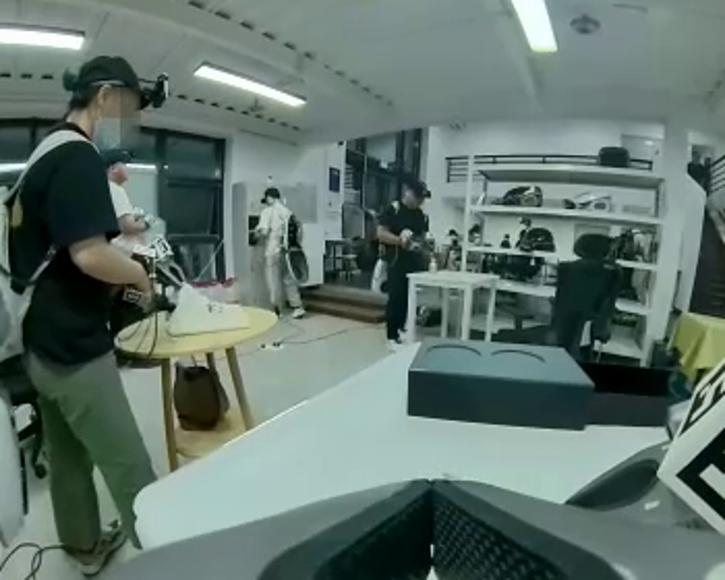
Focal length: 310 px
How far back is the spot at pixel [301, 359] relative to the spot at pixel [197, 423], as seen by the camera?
1.63 metres
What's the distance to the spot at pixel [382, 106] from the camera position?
4.08 metres
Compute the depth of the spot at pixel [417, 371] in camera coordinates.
0.38 metres
